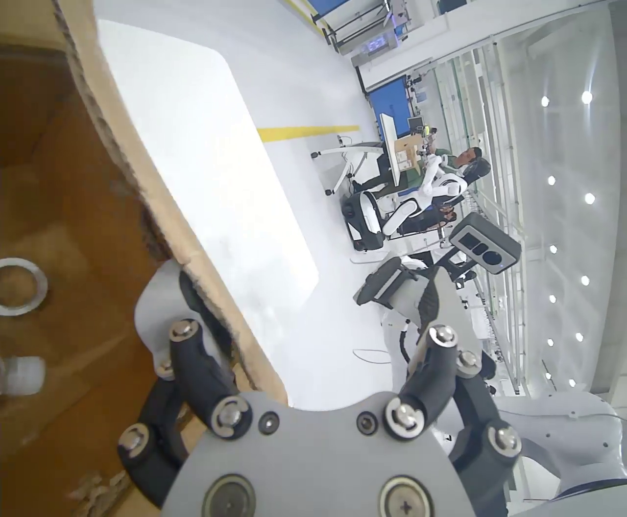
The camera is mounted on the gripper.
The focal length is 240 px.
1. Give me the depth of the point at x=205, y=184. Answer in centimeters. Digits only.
39.9
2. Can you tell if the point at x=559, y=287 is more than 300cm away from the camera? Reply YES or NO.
YES
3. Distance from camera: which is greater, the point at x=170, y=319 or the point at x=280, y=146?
point at x=280, y=146
